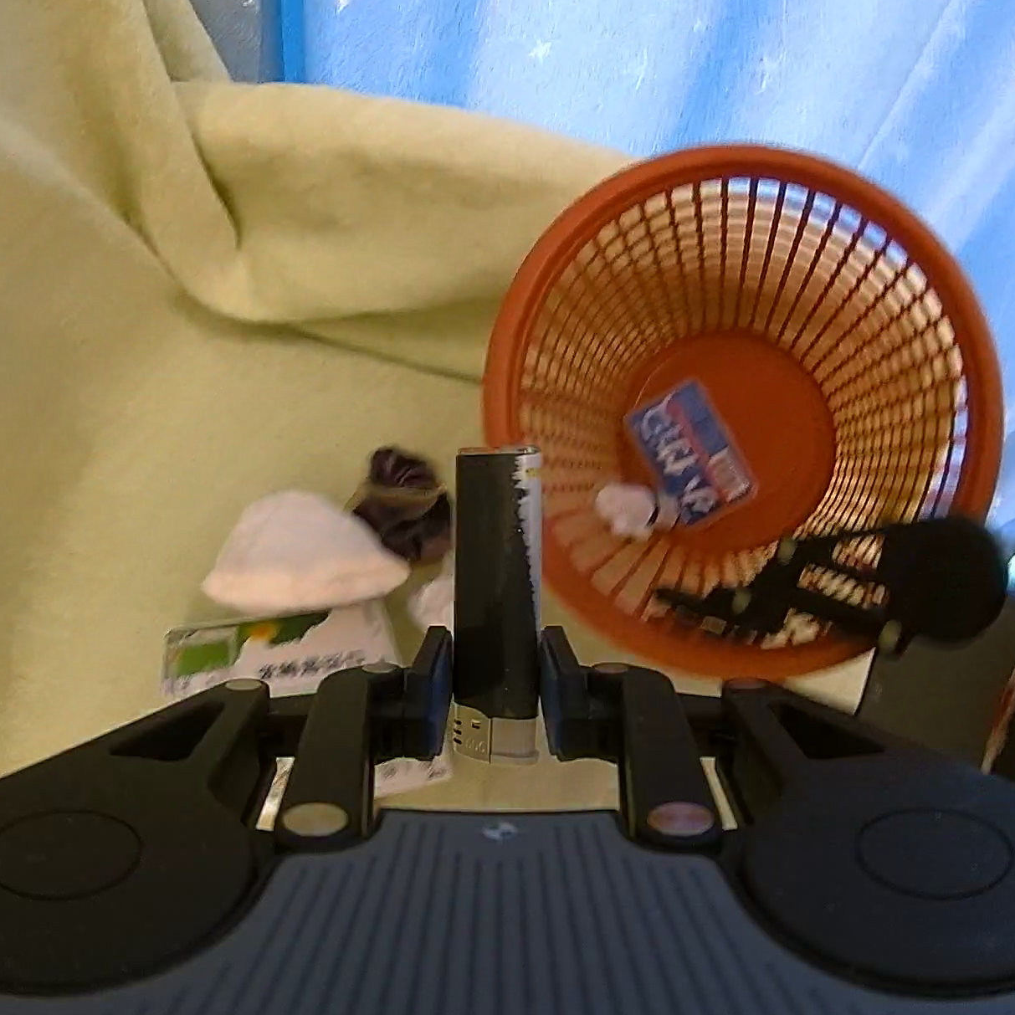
(1) I'd like the distance from the camera to the white scrap at x=624, y=507. Answer in cm. Tell me briefly.
Solution: About 32.2cm from the camera.
(2) Point to the small blue packet, then give the depth in cm.
Solution: x=691, y=457, 38.2cm
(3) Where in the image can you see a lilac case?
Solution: No lilac case in view, so I can't say.
(4) Point to a black lighter.
Solution: x=494, y=578
